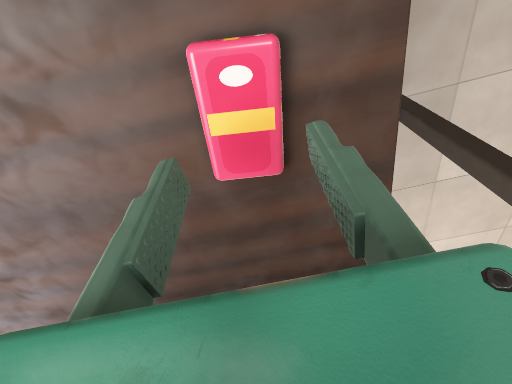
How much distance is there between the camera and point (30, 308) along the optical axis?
309mm

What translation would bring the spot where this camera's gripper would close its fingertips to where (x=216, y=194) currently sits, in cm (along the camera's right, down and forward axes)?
(-2.7, 2.5, 7.3)

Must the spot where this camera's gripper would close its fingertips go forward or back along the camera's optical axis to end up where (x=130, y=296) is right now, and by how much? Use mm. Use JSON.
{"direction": "back", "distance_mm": 62}

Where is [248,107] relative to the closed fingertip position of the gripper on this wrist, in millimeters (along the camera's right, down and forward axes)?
(2, -32, 17)

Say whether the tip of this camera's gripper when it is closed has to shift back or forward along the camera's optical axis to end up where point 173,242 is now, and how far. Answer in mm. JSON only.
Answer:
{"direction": "back", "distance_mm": 33}

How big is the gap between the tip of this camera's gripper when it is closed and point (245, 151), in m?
0.036

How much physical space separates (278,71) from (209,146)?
6.7 cm

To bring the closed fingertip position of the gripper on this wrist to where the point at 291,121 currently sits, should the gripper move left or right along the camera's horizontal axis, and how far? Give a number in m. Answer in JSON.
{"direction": "right", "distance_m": 0.032}

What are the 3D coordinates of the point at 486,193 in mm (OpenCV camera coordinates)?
(1132, 7, 1236)

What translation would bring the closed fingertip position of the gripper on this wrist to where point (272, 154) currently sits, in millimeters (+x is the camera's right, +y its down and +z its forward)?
(19, -5, 38)

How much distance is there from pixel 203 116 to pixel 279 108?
5.0 centimetres

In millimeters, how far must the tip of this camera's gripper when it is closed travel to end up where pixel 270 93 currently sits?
44

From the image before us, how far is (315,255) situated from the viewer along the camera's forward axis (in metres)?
0.274

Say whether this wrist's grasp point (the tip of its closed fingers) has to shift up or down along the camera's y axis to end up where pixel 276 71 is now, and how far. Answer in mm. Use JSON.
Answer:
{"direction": "up", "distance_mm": 49}

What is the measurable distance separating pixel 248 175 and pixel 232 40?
89mm

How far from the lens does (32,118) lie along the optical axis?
0.560 feet

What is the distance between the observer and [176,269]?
10.91 inches

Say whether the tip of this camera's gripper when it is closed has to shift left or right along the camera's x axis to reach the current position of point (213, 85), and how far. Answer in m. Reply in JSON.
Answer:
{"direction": "left", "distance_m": 0.019}

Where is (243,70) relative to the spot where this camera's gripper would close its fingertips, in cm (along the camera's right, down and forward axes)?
(0.0, -4.9, 0.4)

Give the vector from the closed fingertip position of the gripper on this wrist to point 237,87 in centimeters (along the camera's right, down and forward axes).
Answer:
(-0.4, -4.1, 0.9)
